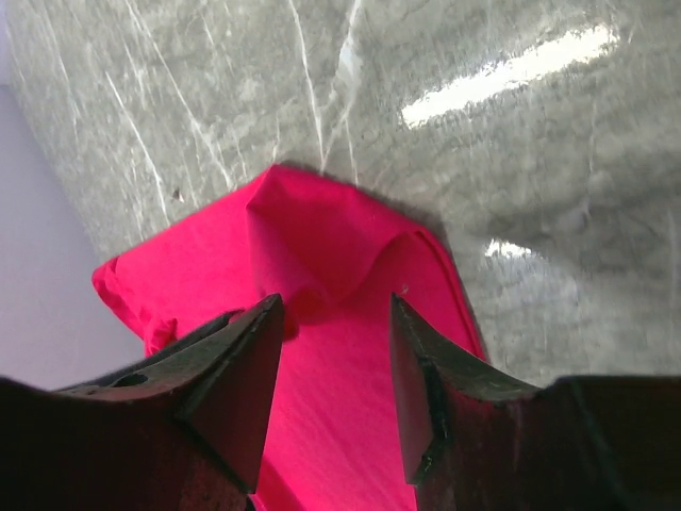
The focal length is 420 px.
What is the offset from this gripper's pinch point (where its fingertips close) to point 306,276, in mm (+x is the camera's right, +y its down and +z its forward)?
(-15, -7, 56)

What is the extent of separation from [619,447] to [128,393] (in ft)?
0.209

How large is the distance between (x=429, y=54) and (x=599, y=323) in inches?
4.24

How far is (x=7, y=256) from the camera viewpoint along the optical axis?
70.1 cm

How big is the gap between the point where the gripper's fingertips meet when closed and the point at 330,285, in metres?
0.054

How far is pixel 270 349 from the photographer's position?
0.128 metres

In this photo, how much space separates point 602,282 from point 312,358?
0.206 meters

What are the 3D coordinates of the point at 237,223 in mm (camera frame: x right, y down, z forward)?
(-75, -21, 284)

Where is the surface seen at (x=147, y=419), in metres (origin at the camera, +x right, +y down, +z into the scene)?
(-0.025, 0.021, 0.052)

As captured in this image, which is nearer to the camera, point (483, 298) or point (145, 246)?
point (483, 298)

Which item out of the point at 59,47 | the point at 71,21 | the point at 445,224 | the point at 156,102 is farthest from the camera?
the point at 59,47

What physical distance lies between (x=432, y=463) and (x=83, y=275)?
0.859m

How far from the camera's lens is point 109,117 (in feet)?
1.312

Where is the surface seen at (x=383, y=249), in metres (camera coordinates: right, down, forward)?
(0.016, -0.002, 0.190)

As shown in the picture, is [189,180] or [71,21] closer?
[189,180]

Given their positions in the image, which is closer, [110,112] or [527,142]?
[527,142]

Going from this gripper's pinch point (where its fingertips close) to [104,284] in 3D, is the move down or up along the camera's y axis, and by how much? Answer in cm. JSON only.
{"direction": "down", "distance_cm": 2.9}

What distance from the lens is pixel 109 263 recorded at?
0.590 metres

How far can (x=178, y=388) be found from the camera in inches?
2.70

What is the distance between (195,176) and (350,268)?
17.9 centimetres

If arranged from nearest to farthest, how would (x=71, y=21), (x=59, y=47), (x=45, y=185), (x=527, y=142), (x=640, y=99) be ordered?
(x=640, y=99)
(x=527, y=142)
(x=71, y=21)
(x=59, y=47)
(x=45, y=185)

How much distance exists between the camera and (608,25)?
0.106 meters

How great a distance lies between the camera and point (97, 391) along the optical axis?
0.216ft

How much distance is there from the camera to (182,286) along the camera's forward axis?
1.425ft

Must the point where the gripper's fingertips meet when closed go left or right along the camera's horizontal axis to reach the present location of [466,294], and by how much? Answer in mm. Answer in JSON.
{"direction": "right", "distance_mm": 55}

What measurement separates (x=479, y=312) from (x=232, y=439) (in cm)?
11.8

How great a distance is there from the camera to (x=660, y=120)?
106 millimetres
